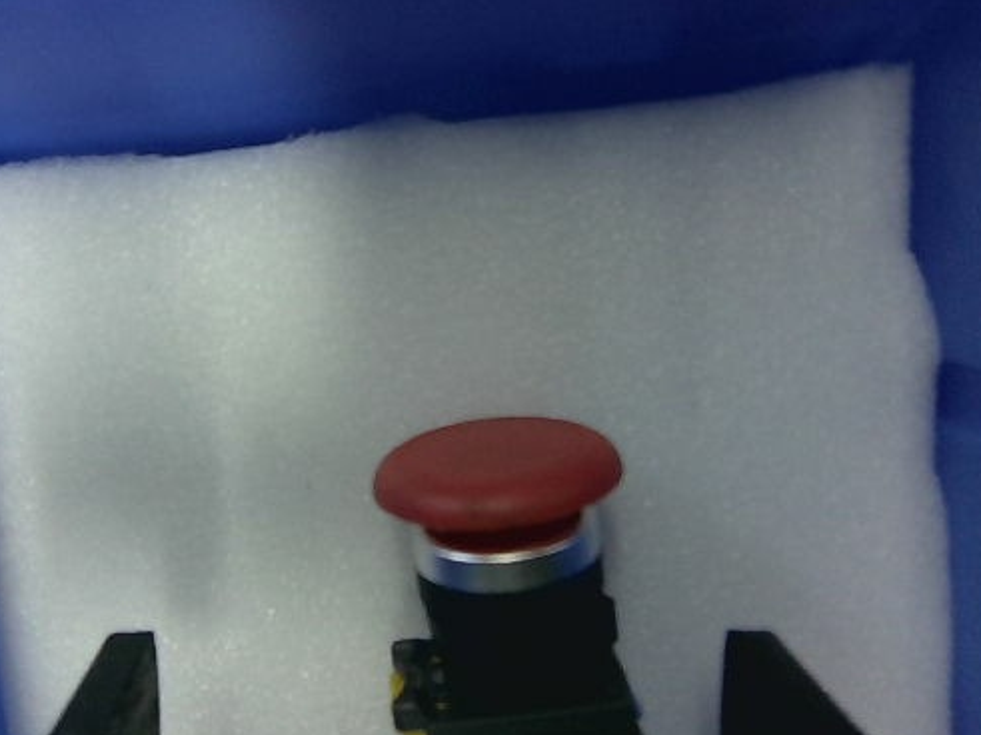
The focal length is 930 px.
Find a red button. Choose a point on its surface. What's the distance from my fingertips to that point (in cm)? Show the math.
Where the fingertips would meet: at (448, 649), depth ≈ 16.0 cm
Red button: at (506, 482), depth ≈ 13.3 cm
Forward = object depth - fingertip depth = 13.3 - 16.0 = -2.7 cm
Right of the fingertips ≈ 0.6 cm
Down from the fingertips ≈ -3.4 cm
Distance = sqrt(forward^2 + right^2 + down^2) = sqrt((-2.7)^2 + 0.6^2 + (-3.4)^2) = 4.4 cm
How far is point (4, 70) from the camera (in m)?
0.142
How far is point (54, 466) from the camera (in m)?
0.165
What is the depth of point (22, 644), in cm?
16.8
